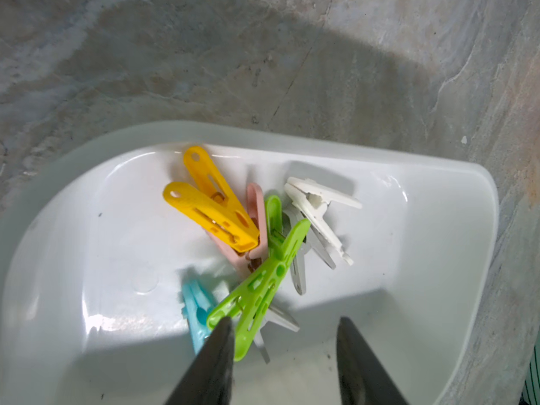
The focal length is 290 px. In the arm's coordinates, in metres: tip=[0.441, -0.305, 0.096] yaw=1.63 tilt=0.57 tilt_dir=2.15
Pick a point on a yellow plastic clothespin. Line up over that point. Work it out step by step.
Yellow plastic clothespin: pixel (210, 205)
Going straight down, the gripper lands at: (226, 246)
Offset right in the picture ≈ -0.009 m
Offset up in the picture ≈ 0.025 m
Picture right, in the arm's axes = (cos(yaw), sin(yaw)) = (cos(1.63), sin(1.63)) = (-0.059, 0.998)
Picture up, in the arm's axes = (-sin(yaw), cos(yaw)) = (-0.998, -0.059)
Move = offset right × picture right + offset up × picture up = -0.009 × (-0.059, 0.998) + 0.025 × (-0.998, -0.059) = (-0.024, -0.010) m
Target = tip + move = (0.441, -0.305) + (-0.024, -0.010) = (0.417, -0.315) m
Length of the move = √((-0.024)² + (-0.010)²) = 0.026 m
Lined up before moving (within 0.02 m)? 0.026 ≥ 0.02, so no
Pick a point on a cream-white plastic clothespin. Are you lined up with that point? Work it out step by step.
Cream-white plastic clothespin: pixel (312, 196)
Going straight down, the gripper lands at: (226, 246)
Offset right in the picture ≈ 0.060 m
Offset up in the picture ≈ 0.013 m
Picture right, in the arm's axes = (cos(yaw), sin(yaw)) = (cos(1.63), sin(1.63)) = (-0.059, 0.998)
Picture up, in the arm's axes = (-sin(yaw), cos(yaw)) = (-0.998, -0.059)
Move = offset right × picture right + offset up × picture up = 0.060 × (-0.059, 0.998) + 0.013 × (-0.998, -0.059) = (-0.017, 0.059) m
Target = tip + move = (0.441, -0.305) + (-0.017, 0.059) = (0.424, -0.246) m
Length of the move = √((-0.017)² + 0.059²) = 0.061 m
Lined up (within 0.02 m)? 0.061 ≥ 0.02, so no
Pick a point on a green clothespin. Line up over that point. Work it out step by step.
Green clothespin: pixel (250, 297)
Going straight down, the gripper lands at: (226, 246)
Offset right in the picture ≈ 0.010 m
Offset up in the picture ≈ -0.028 m
Picture right, in the arm's axes = (cos(yaw), sin(yaw)) = (cos(1.63), sin(1.63)) = (-0.059, 0.998)
Picture up, in the arm's axes = (-sin(yaw), cos(yaw)) = (-0.998, -0.059)
Move = offset right × picture right + offset up × picture up = 0.010 × (-0.059, 0.998) + (-0.028) × (-0.998, -0.059) = (0.027, 0.012) m
Target = tip + move = (0.441, -0.305) + (0.027, 0.012) = (0.468, -0.293) m
Length of the move = √(0.027² + 0.012²) = 0.030 m
Lined up before moving (within 0.02 m)? 0.030 ≥ 0.02, so no
